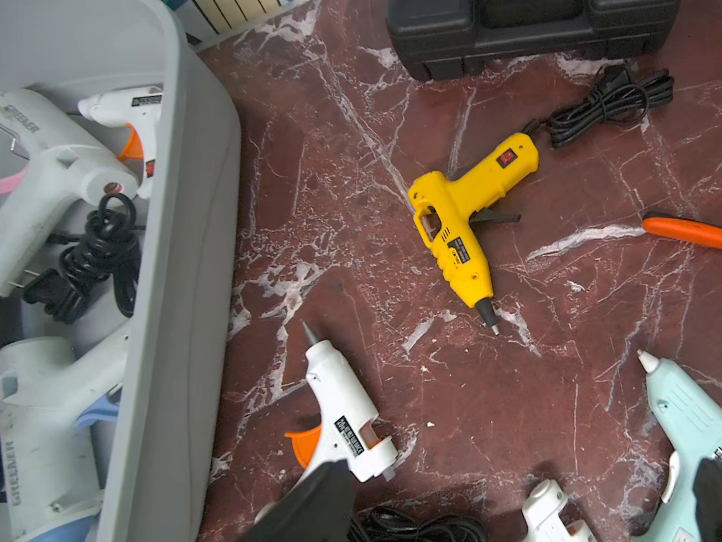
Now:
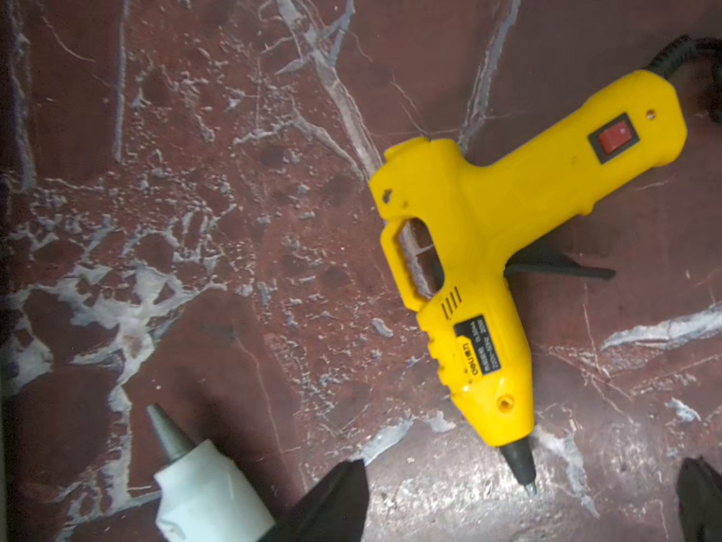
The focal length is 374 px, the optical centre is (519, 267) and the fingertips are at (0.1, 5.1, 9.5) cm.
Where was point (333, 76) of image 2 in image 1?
[389, 163]
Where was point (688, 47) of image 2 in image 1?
[536, 122]
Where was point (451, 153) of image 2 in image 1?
[440, 176]
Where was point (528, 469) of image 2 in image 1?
[494, 322]
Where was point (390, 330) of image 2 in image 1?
[419, 271]
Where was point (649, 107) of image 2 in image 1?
[519, 144]
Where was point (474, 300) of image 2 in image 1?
[456, 232]
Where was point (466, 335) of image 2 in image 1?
[453, 247]
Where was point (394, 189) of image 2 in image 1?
[418, 192]
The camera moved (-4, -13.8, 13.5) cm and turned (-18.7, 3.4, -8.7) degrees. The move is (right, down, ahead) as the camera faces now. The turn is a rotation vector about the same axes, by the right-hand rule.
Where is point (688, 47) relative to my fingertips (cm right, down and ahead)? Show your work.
Same point in image 1: (536, 122)
Lens distortion: small
Without the rotation = (536, 122) rotated by (18.7, -3.4, 8.7) degrees = (552, -40)
Disparity in x = 552 - 688 = -136 px
Pixels from centre = 552 - 519 = 33 px
Depth = (focal length * move right - pixels from centre * move ahead) / disparity = (374 * (-4) - 33 * 13.5) / (-136) = (-1496 - 445.5) / (-136) = -1941.5 / (-136) = 14.3 cm
Right of the camera ~ 6.5 cm
Down from the camera ~ -7.9 cm
Offset = (right, down, depth) - fingertips = (6.5, -7.9, 14.3) - (0.1, 5.1, 9.5) = (6.4, -13.0, 4.8) cm
Between the fingers? no
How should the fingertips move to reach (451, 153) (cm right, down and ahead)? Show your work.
Same point in image 1: (440, 176)
Lens distortion: small
Without the rotation = (440, 176) rotated by (18.7, -3.4, 8.7) degrees = (430, 12)
Disparity in y = 12 - 153 = -141 px
Pixels from centre = 12 - 267 = -255 px
Depth = (focal length * move down - pixels from centre * move ahead) / disparity = (374 * (-13.8) - (-255) * 13.5) / (-141) = (-5161.2 - (-3442.5)) / (-141) = -1718.7 / (-141) = 12.2 cm
Right of the camera ~ -2.2 cm
Down from the camera ~ -3.5 cm
Offset = (right, down, depth) - fingertips = (-2.2, -3.5, 12.2) - (0.1, 5.1, 9.5) = (-2.3, -8.6, 2.7) cm
Between the fingers? no
